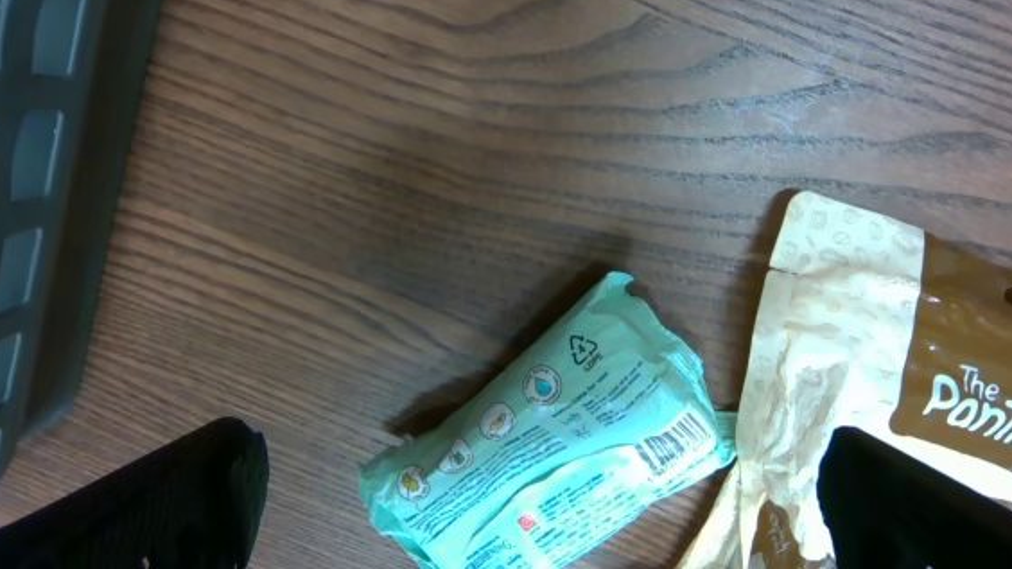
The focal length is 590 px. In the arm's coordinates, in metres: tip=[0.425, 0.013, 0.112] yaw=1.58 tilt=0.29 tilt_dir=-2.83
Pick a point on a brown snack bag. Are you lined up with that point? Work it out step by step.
Brown snack bag: pixel (924, 347)
Going straight down, the gripper lands at: (562, 281)
Error right in the picture ≈ 0.110 m
Error up in the picture ≈ -0.009 m
Picture right, in the arm's axes = (cos(yaw), sin(yaw)) = (cos(1.58), sin(1.58)) = (-0.009, 1.000)
Picture up, in the arm's axes = (-sin(yaw), cos(yaw)) = (-1.000, -0.009)
Move = error right × picture right + error up × picture up = 0.110 × (-0.009, 1.000) + (-0.009) × (-1.000, -0.009) = (0.008, 0.110) m
New position = tip + move = (0.425, 0.013) + (0.008, 0.110) = (0.433, 0.123) m
Distance to move = √(0.008² + 0.110²) = 0.110 m
Lined up (within 0.02 m)? 0.110 ≥ 0.02, so no
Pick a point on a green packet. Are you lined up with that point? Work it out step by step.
Green packet: pixel (591, 431)
Going straight down, the gripper lands at: (562, 281)
Error right in the picture ≈ 0.012 m
Error up in the picture ≈ -0.046 m
Picture right, in the arm's axes = (cos(yaw), sin(yaw)) = (cos(1.58), sin(1.58)) = (-0.009, 1.000)
Picture up, in the arm's axes = (-sin(yaw), cos(yaw)) = (-1.000, -0.009)
Move = error right × picture right + error up × picture up = 0.012 × (-0.009, 1.000) + (-0.046) × (-1.000, -0.009) = (0.046, 0.012) m
New position = tip + move = (0.425, 0.013) + (0.046, 0.012) = (0.471, 0.025) m
Distance to move = √(0.046² + 0.012²) = 0.048 m
Lined up (within 0.02 m)? 0.048 ≥ 0.02, so no
